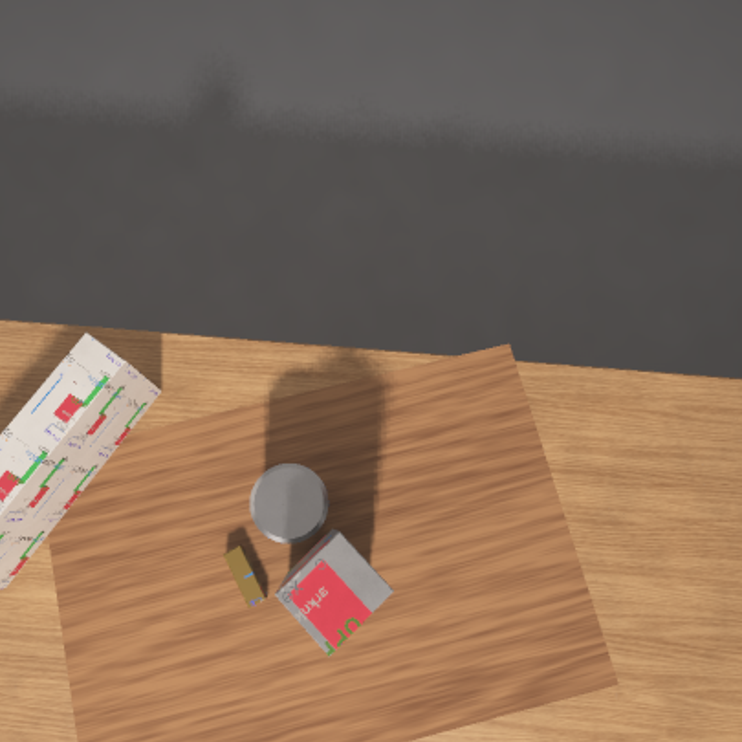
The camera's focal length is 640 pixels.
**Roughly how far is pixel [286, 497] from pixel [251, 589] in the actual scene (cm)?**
Roughly 13 cm

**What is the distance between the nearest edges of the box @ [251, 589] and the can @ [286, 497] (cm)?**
Roughly 3 cm

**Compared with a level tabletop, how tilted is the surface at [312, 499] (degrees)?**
Roughly 1 deg

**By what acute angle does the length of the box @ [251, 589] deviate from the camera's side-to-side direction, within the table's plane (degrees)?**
Roughly 61 deg

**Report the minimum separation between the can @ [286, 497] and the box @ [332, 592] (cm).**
Roughly 1 cm

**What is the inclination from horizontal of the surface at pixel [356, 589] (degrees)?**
Roughly 0 deg

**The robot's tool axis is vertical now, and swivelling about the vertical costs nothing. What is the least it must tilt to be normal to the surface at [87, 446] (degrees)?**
Roughly 90 deg

